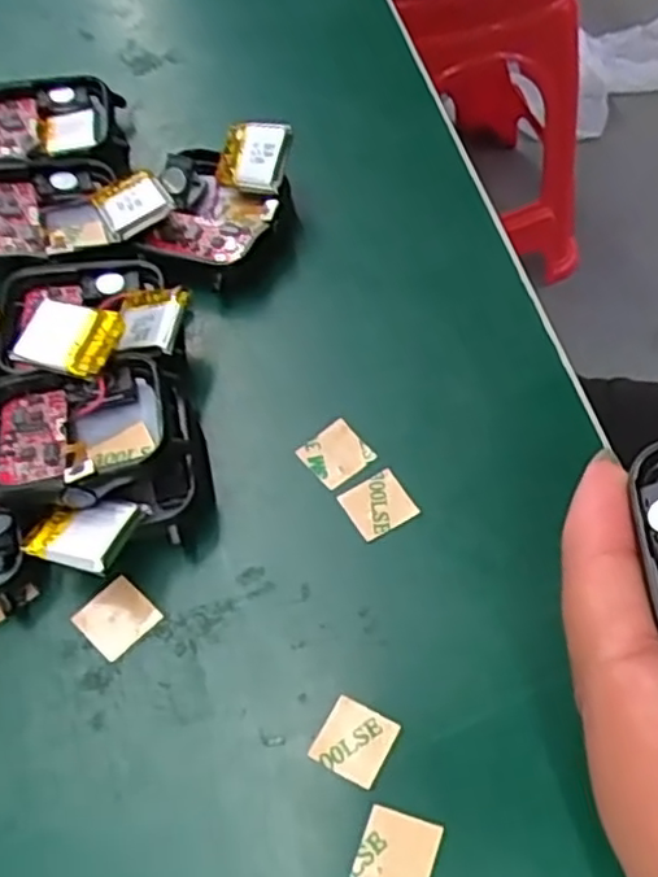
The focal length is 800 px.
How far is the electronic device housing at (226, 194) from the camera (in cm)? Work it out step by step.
Endpoints: (144, 249), (290, 127)
Physical span: about 5.5 cm
Span in pixels = sqrt((290 - 144)^2 + (249 - 127)^2) = 190 px
Distance from the camera = focal length * physical span / span in pixels = 800 * 5.5 / 190 = 23.2 cm
